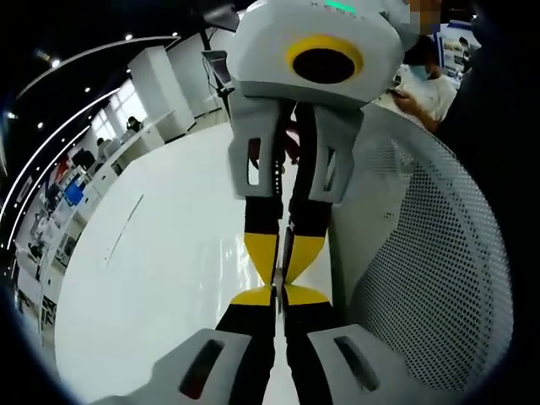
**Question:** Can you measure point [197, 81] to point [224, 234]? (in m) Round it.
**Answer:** They're about 5.04 meters apart.

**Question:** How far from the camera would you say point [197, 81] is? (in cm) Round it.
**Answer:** Depth: 360 centimeters.

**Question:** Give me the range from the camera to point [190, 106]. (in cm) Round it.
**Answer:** Estimated at 411 centimeters.

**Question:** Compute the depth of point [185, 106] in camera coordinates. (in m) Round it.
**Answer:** It's about 3.79 meters away.

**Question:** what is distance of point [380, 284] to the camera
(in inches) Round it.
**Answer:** It's roughly 7 inches from the lens.

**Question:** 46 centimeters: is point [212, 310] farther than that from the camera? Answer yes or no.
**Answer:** no

